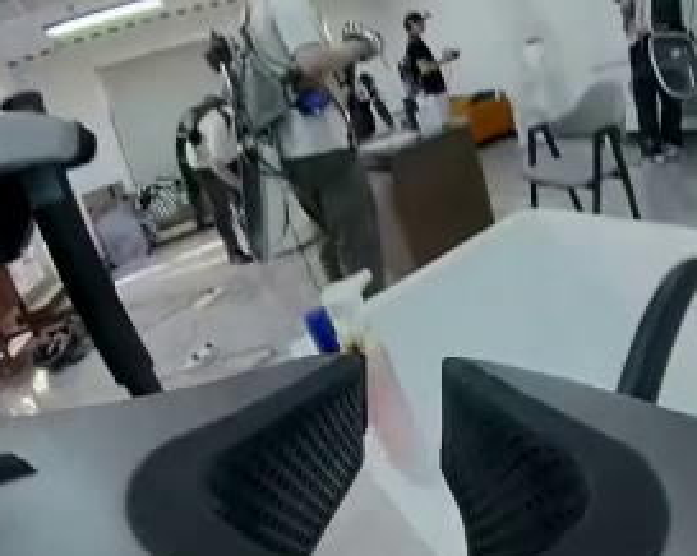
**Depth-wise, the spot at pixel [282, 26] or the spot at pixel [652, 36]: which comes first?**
the spot at pixel [282, 26]

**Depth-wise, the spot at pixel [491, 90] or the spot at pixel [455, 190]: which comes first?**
the spot at pixel [455, 190]

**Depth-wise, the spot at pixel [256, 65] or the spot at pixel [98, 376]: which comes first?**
the spot at pixel [256, 65]

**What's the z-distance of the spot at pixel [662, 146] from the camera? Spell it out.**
two hundred twelve centimetres

